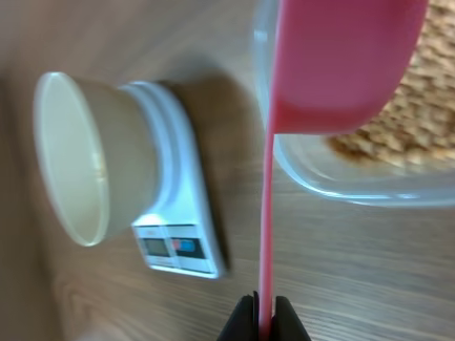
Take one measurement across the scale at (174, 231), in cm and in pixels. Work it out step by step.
Real size ≈ 21.1 cm
Edge pixels: (139, 81), (184, 272)
Size in pixels = sqrt((184 - 139)^2 + (272 - 81)^2) = 196 px
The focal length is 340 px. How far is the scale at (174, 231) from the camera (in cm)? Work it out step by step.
Depth = focal length * real size / size in pixels = 340 * 21.1 / 196 = 36.6 cm
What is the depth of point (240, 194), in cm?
31.7
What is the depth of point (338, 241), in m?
0.251
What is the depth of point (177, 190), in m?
0.345
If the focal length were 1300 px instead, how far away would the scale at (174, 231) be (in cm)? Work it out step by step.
Depth = focal length * real size / size in pixels = 1300 * 21.1 / 196 = 139.9 cm
